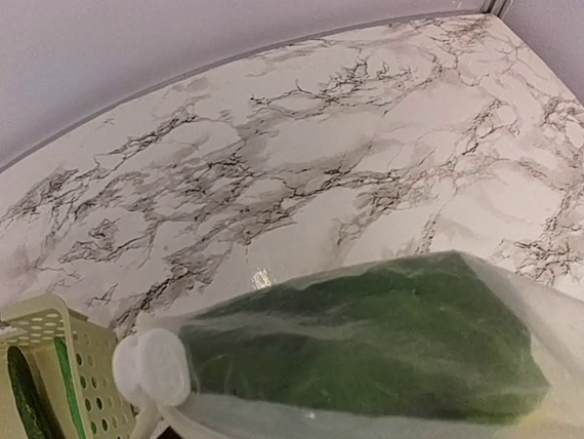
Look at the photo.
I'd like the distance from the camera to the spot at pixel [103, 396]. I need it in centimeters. roughly 19.0 cm
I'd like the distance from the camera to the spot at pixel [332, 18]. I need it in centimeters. roughly 41.9 cm
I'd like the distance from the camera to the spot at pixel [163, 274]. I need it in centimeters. roughly 27.8 cm
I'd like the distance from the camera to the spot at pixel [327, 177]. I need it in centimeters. roughly 31.6 cm
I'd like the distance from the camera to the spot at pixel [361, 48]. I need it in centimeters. roughly 39.7 cm
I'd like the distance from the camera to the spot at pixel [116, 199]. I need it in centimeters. roughly 30.8 cm
